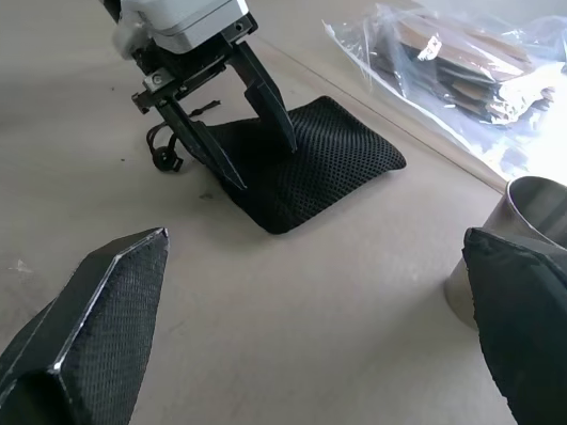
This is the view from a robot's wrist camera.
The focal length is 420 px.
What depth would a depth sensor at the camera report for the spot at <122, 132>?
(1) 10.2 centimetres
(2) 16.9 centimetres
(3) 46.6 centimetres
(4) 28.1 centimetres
4
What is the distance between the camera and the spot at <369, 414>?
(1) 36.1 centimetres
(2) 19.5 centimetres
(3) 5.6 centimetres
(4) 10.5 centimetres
2
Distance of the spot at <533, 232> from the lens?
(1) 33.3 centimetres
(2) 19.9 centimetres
2
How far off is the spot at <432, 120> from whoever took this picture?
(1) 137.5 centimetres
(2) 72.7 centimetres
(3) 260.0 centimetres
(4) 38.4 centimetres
4
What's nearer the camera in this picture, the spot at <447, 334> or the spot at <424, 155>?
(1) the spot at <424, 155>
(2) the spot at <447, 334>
2
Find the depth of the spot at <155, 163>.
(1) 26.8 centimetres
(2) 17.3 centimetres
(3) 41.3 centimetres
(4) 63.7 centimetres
1
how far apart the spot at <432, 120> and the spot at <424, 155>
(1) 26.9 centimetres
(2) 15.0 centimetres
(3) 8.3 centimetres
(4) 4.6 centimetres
4
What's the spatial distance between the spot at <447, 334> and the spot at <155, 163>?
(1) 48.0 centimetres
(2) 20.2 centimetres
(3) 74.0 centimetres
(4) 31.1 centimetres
2
